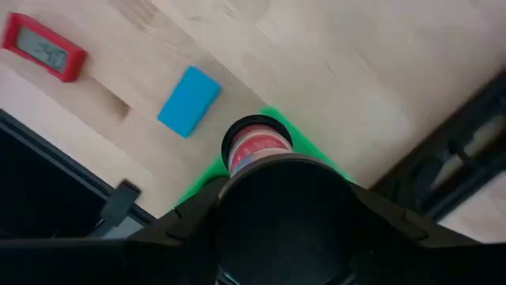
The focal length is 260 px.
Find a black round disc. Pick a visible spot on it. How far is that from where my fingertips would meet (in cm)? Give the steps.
Where the fingertips would meet: pixel (278, 188), depth ≈ 10.9 cm
Black round disc: pixel (287, 198), depth ≈ 7.6 cm
Forward = object depth - fingertip depth = 7.6 - 10.9 = -3.3 cm
Right of the fingertips ≈ -0.1 cm
Down from the fingertips ≈ -0.3 cm
Total distance = √(forward² + right² + down²) = √((-3.3)² + (-0.1)² + (-0.3)²) = 3.3 cm
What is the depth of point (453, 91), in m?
0.26
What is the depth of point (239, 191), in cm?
7.4
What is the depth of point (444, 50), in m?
0.25
